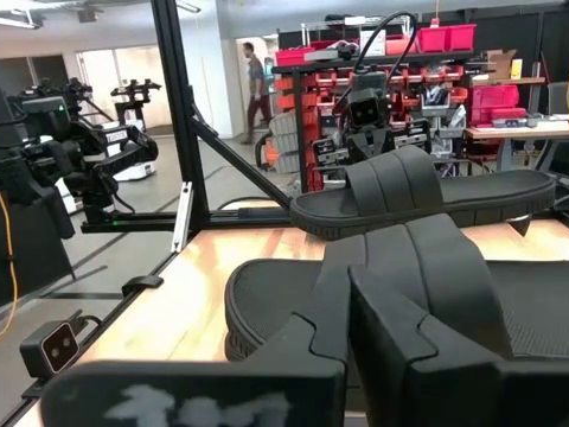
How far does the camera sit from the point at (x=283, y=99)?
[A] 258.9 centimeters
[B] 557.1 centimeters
A
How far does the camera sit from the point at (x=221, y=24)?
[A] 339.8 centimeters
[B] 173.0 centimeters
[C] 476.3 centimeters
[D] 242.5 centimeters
C
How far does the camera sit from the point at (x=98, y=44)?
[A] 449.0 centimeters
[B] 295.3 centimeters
A
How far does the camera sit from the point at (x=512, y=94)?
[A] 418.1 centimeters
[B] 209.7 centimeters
B
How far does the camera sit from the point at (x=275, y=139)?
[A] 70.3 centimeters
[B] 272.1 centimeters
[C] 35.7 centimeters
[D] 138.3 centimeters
B
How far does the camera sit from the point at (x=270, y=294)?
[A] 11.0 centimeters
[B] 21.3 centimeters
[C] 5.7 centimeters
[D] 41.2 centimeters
B
